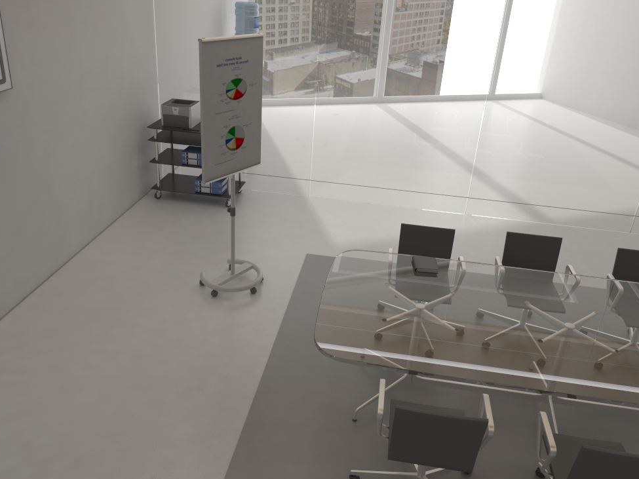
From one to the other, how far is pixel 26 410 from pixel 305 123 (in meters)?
4.29

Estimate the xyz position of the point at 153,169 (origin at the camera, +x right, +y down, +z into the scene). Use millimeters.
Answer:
(-2006, -845, 6985)

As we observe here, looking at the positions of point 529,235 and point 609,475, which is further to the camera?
point 529,235

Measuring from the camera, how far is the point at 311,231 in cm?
622

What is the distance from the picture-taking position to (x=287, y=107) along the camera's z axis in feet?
22.0

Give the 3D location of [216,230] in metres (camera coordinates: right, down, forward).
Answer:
(-1.08, -0.10, 6.10)

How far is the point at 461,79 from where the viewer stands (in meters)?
6.28

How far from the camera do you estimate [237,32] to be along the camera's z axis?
6410 millimetres

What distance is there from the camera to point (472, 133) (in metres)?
6.51

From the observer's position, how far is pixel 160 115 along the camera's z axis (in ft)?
22.8

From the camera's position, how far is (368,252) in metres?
4.25

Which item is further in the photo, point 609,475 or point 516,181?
point 516,181

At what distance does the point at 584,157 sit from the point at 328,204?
2919mm

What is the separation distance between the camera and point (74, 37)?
4.97 meters

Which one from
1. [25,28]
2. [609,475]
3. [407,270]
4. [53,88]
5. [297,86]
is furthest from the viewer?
[297,86]

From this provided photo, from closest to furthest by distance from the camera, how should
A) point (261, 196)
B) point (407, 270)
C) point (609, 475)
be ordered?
point (609, 475), point (407, 270), point (261, 196)

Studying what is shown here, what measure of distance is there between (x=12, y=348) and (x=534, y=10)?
18.5 ft

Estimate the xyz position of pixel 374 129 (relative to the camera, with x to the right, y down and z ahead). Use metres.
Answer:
(0.63, -1.26, 6.65)

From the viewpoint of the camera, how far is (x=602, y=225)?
675 centimetres

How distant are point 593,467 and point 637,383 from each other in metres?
0.73

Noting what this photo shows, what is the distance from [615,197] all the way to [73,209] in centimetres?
575

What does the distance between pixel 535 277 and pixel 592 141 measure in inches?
119

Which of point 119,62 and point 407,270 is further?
point 119,62
